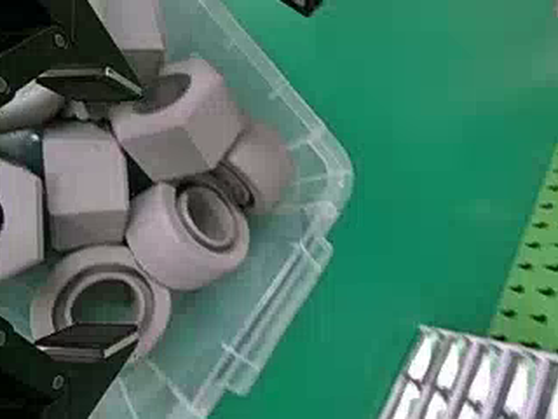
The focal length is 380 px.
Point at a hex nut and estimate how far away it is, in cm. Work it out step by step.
Pixel: (192, 131)
Endpoints: (135, 159), (226, 89)
Size in the image = sqrt((226 - 135)^2 + (159 - 89)^2) = 115 px
Real size ≈ 8.4 cm
Depth = focal length * real size / size in the image = 380 * 8.4 / 115 = 27.8 cm
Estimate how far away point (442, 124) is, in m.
0.63
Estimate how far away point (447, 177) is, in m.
0.62
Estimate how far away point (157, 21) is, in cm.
25.4
